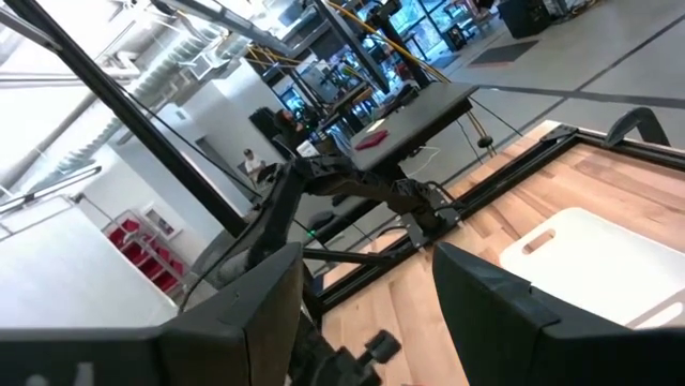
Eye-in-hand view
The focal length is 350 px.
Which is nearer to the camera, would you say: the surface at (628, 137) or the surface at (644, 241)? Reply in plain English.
Of the surface at (628, 137) and the surface at (644, 241), nearest the camera position is the surface at (644, 241).

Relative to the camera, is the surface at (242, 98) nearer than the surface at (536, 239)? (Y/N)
N

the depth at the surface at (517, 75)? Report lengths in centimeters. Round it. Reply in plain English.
The range from the camera to the surface at (517, 75) is 356 cm.

